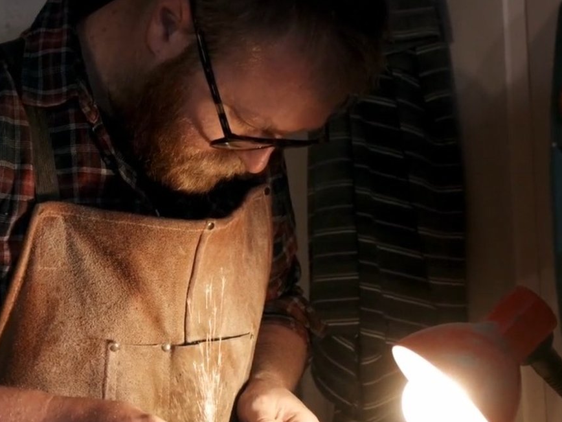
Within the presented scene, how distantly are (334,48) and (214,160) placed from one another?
206 millimetres

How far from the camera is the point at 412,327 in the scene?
194 centimetres

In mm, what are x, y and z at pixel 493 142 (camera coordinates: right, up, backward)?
(320, 102, -1901)

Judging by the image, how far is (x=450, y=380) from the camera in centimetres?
111

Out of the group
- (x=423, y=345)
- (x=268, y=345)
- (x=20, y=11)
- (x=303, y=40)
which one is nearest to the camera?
(x=423, y=345)

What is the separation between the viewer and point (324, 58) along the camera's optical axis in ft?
4.58

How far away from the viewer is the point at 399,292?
1.95 metres

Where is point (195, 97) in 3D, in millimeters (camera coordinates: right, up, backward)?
(-99, 131, -1437)

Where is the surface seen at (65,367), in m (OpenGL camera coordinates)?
(-0.25, -0.18, -1.44)

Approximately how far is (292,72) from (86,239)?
1.03 feet

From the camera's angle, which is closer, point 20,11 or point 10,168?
point 10,168

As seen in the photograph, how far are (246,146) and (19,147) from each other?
0.88 ft

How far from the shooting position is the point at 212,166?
4.90 feet

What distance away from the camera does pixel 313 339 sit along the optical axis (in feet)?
6.65

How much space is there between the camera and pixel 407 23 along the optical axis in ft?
6.36

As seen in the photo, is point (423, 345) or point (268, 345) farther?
point (268, 345)

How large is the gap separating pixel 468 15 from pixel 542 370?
82cm

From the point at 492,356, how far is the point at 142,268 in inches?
20.4

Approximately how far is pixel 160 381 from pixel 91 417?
168 millimetres

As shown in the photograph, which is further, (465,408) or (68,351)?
(68,351)

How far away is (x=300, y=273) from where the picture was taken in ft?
6.08

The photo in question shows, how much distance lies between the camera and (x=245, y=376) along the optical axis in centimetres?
162

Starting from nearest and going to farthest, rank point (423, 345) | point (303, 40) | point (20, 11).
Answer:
point (423, 345) → point (303, 40) → point (20, 11)
